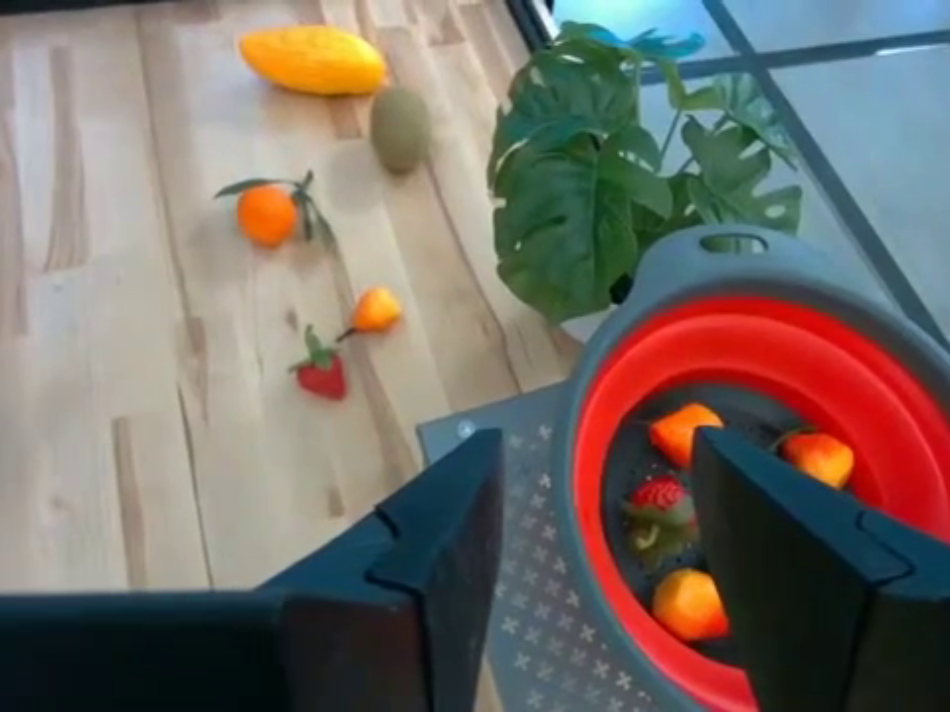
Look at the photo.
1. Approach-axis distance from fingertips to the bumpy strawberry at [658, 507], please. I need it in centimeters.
Approximately 14.8 cm.
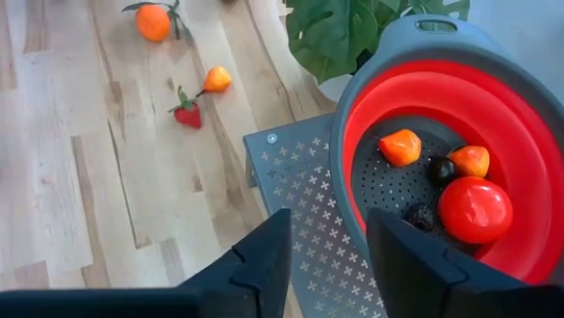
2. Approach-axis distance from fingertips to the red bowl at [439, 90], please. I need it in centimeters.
Approximately 17.6 cm.
